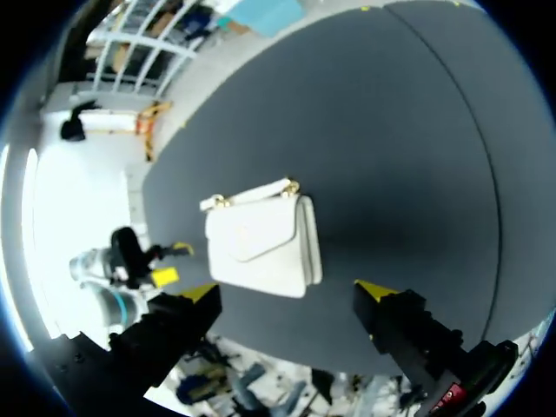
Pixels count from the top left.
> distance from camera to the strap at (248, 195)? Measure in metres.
The camera is 0.325 metres from the strap at (248, 195).
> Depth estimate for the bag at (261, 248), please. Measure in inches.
9.8 inches.
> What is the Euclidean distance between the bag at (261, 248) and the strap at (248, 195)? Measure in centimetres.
Roughly 11.5 centimetres.
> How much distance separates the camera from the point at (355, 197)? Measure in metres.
0.233 metres.
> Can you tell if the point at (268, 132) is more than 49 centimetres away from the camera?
no
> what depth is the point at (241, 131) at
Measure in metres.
Somewhere near 0.327 metres.
